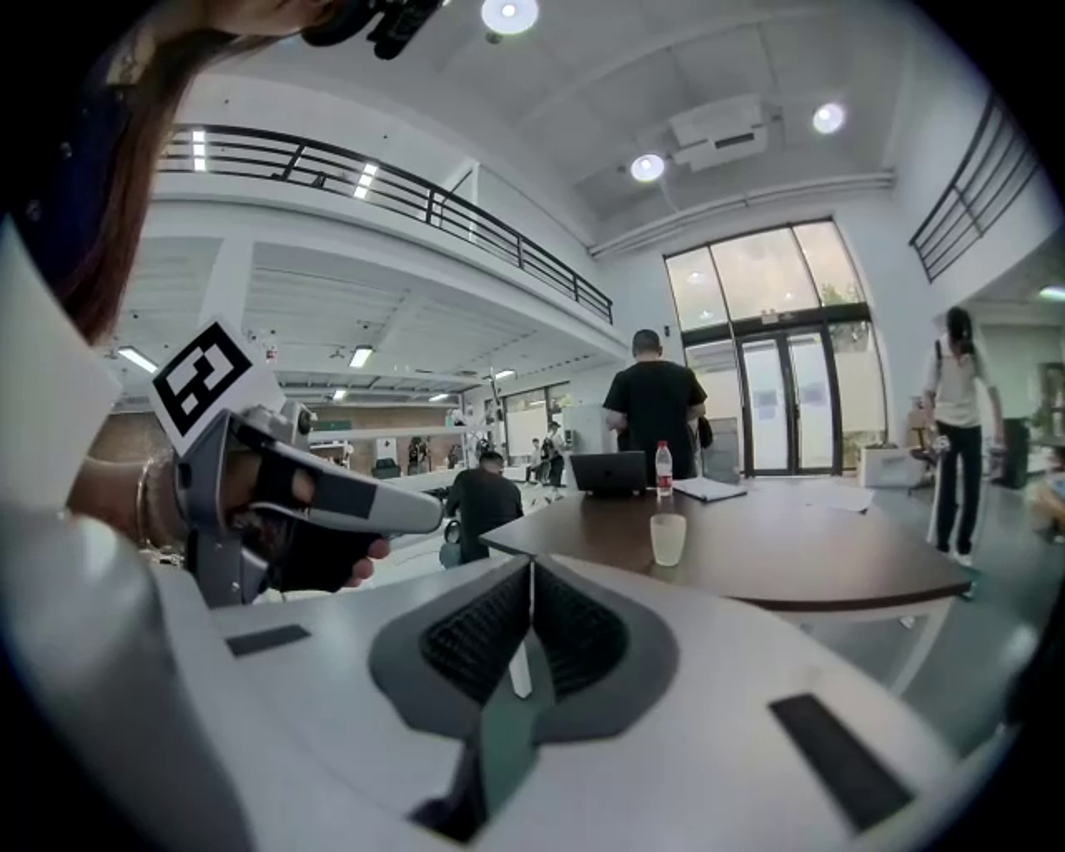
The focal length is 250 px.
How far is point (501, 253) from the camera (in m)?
2.626
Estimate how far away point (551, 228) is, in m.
3.431
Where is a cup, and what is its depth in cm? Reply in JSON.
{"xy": [668, 528], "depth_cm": 46.4}
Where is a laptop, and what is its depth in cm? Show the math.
Position in the image: (604, 475)
Edges: (573, 473), (646, 473)
Apparent span = 646 - 573 = 73 px
True span ≈ 29.3 cm
Distance from the camera = focal length × true span / apparent span = 250 × 29.3 / 73 = 100.3 cm
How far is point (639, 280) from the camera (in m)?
4.023
